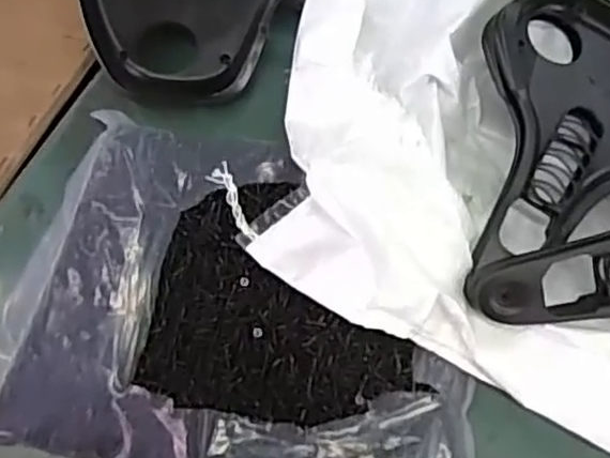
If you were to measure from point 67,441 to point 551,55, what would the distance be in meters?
0.42

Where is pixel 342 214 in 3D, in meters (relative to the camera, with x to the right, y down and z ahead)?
(0.021, -0.010, 0.399)

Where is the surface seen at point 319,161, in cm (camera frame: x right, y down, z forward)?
(0.8, -4.3, 41.2)

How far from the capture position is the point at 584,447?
45.1cm

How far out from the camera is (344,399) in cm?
43.3

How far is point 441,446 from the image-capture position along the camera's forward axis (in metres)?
0.42

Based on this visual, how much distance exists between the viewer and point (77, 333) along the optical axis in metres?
0.41

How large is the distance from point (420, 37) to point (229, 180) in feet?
0.58

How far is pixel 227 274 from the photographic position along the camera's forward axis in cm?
44.2

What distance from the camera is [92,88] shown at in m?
0.49

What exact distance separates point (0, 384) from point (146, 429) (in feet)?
0.32

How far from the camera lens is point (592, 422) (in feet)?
1.45

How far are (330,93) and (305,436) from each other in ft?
0.72

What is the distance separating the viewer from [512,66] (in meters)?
0.45

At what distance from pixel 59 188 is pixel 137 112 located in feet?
0.25

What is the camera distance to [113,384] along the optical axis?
1.324 feet

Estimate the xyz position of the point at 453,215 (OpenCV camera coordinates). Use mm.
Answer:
(91, -11, 434)

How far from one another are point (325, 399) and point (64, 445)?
0.15 metres
